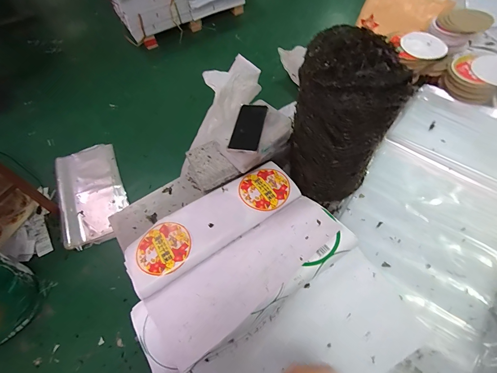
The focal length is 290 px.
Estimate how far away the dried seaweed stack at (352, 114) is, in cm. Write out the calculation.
Edge pixels: (385, 38), (300, 190)
Physical size parallel to the image plane ≈ 39.0 cm
Apparent size = √((385 − 300)² + (190 − 38)²) = 174 px
Depth = focal length × physical size ÷ apparent size = 290 × 39.0 ÷ 174 = 65.0 cm
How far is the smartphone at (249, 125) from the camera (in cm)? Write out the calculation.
Edge pixels: (253, 104), (242, 150)
Physical size parallel to the image plane ≈ 12.1 cm
Apparent size = √((253 − 242)² + (150 − 104)²) = 47 px
Depth = focal length × physical size ÷ apparent size = 290 × 12.1 ÷ 47 = 74.7 cm
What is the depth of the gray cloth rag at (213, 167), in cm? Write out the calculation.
Edge pixels: (196, 147), (223, 185)
Physical size parallel to the image plane ≈ 12.9 cm
Apparent size = √((223 − 196)² + (185 − 147)²) = 47 px
Depth = focal length × physical size ÷ apparent size = 290 × 12.9 ÷ 47 = 79.6 cm
